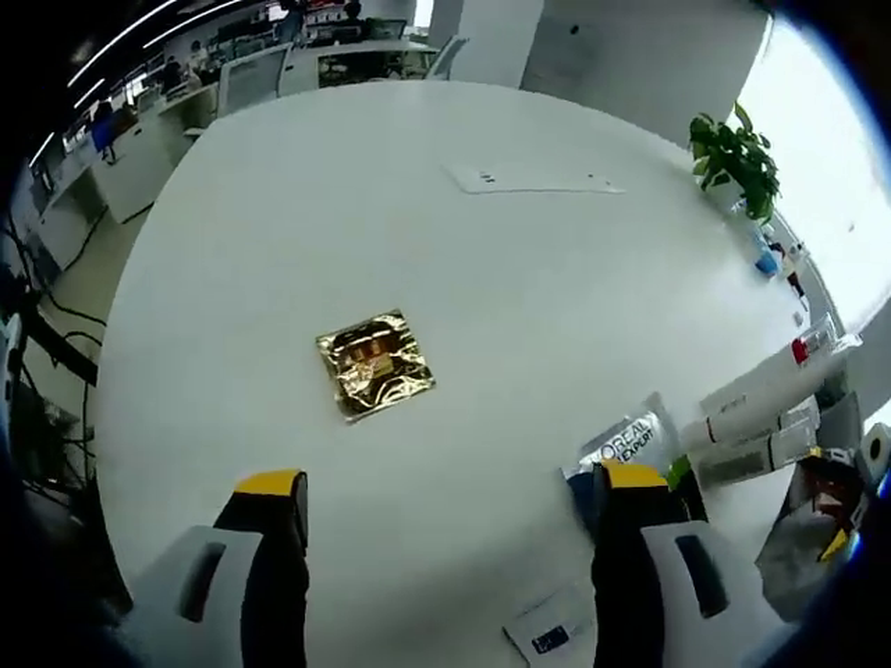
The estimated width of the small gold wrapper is 6.0 centimetres.
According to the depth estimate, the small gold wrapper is 18.8 centimetres from the camera.
